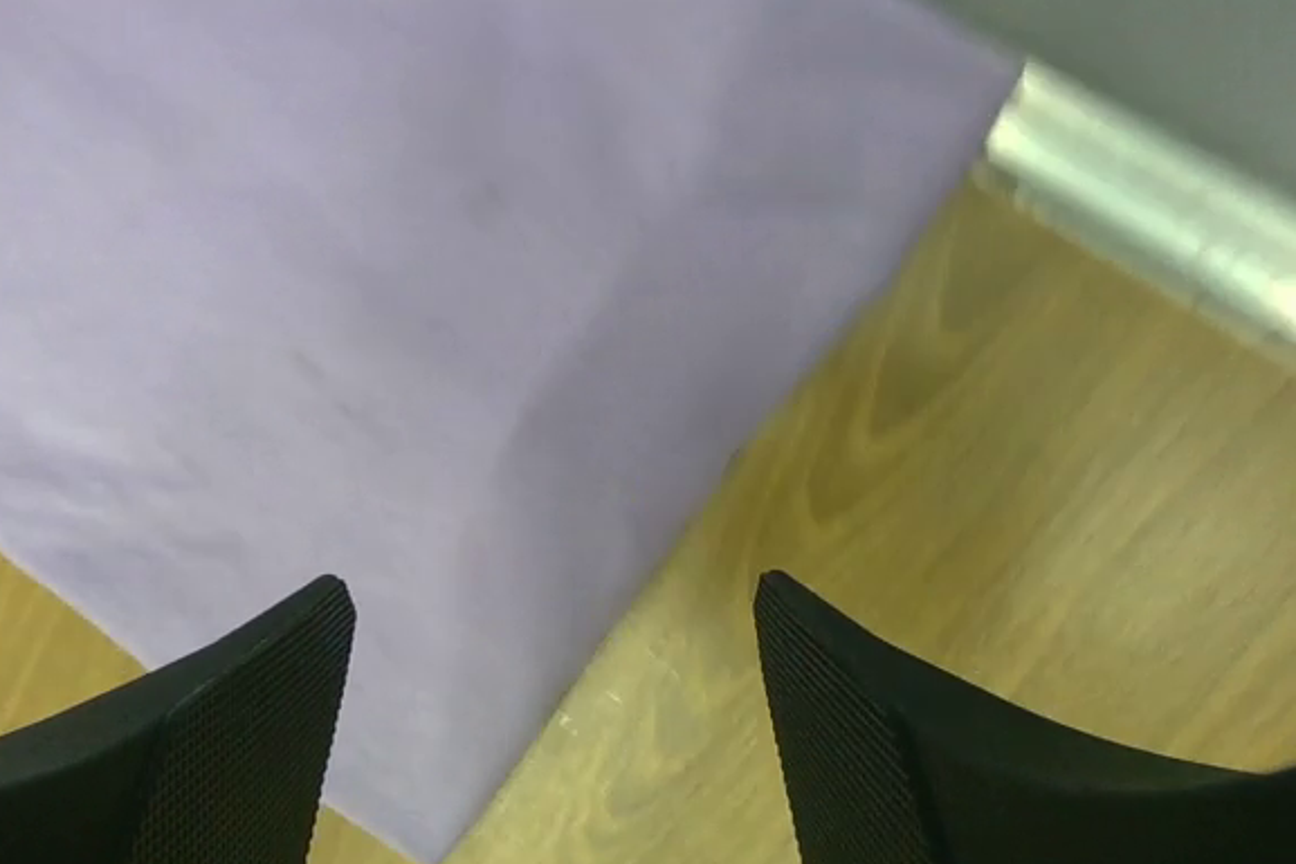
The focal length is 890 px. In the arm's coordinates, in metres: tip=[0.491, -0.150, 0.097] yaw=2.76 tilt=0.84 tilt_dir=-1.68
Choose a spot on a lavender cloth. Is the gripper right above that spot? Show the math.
Lavender cloth: pixel (400, 263)
Where the gripper would land: (651, 536)
Gap right in the image ≈ -0.067 m
Gap up in the image ≈ 0.071 m
Image right, in the arm's axes = (cos(yaw), sin(yaw)) = (cos(2.76), sin(2.76)) = (-0.928, 0.372)
Image up, in the arm's axes = (-sin(yaw), cos(yaw)) = (-0.372, -0.928)
Move = gap right × image right + gap up × image up = -0.067 × (-0.928, 0.372) + 0.071 × (-0.372, -0.928) = (0.036, -0.091) m
Target = tip + move = (0.491, -0.150) + (0.036, -0.091) = (0.527, -0.241) m
Distance to move = √(0.036² + (-0.091)²) = 0.098 m
Lined up (within 0.02 m)? 0.098 ≥ 0.02, so no
